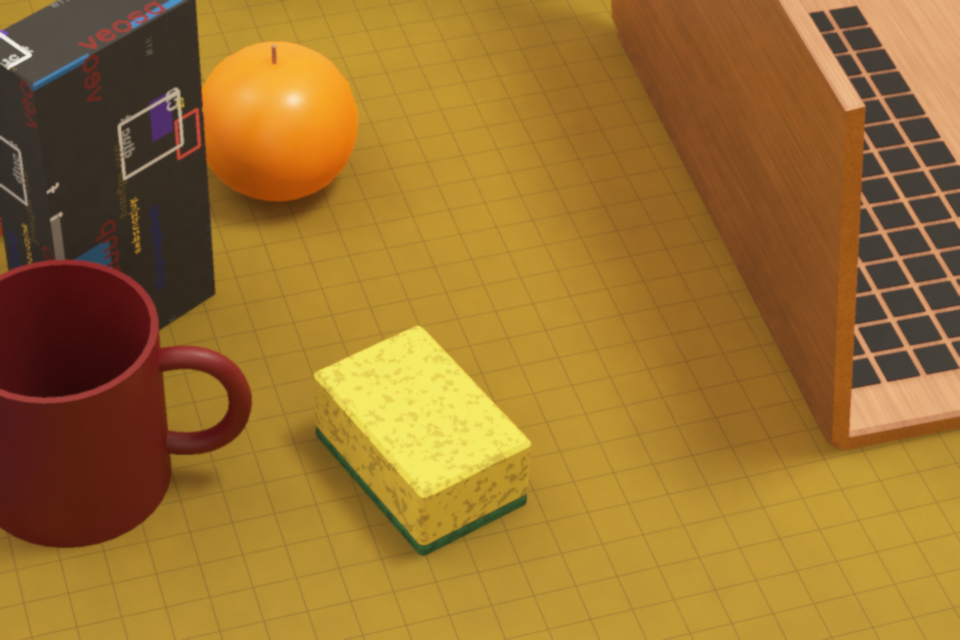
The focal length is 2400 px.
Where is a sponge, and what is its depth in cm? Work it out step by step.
Position in the image: (421, 439)
Edge pixels: (351, 356), (493, 520)
Size in pixels = √((493 − 351)² + (520 − 356)²) = 217 px
True size ≈ 9.4 cm
Depth = focal length × true size ÷ size in pixels = 2400 × 9.4 ÷ 217 = 104.0 cm
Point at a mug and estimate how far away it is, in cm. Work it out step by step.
Position in the image: (106, 431)
Edge pixels: (125, 533), (126, 275)
Size in pixels = √((126 − 125)² + (533 − 275)²) = 258 px
True size ≈ 10.9 cm
Depth = focal length × true size ÷ size in pixels = 2400 × 10.9 ÷ 258 = 101.4 cm
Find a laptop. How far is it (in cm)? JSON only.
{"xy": [802, 185], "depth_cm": 99.5}
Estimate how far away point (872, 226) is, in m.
1.147
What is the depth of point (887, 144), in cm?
119.1
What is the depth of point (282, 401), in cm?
107.1
